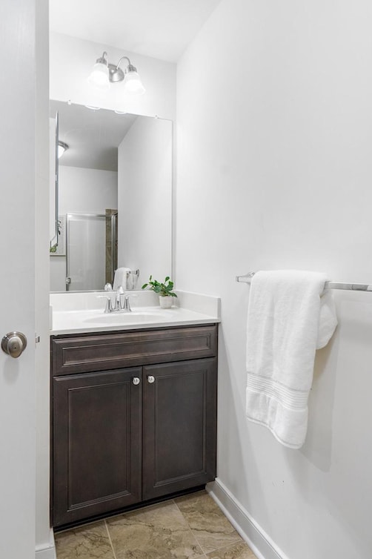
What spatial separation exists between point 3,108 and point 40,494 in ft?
4.59

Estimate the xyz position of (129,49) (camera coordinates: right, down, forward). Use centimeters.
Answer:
(-34, -138, 216)

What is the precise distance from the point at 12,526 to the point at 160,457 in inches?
30.4

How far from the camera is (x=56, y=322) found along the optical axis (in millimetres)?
1678

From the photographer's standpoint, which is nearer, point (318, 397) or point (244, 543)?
point (318, 397)

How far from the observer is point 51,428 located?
1.47m

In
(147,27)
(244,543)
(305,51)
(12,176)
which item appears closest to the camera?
(12,176)

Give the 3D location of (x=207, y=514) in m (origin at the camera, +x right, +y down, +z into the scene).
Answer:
(0.10, 1.13, 1.73)

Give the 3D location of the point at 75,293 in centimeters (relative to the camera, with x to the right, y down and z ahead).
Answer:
(-65, 9, 211)

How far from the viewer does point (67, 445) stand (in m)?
1.50

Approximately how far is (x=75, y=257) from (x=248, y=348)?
4.00 ft

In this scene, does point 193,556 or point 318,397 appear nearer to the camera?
point 318,397

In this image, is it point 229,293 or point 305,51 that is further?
point 229,293

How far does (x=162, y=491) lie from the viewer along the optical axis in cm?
172

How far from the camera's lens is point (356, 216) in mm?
1071

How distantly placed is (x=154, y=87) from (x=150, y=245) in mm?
992

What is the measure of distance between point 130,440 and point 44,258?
0.90m

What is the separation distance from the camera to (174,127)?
7.68 ft

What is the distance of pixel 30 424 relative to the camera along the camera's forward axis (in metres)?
1.08

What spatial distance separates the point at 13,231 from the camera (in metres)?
1.05

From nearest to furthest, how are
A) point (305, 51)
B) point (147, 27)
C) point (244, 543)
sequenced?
point (305, 51) < point (244, 543) < point (147, 27)

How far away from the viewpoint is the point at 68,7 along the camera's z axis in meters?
1.80

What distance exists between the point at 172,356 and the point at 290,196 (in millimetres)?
899
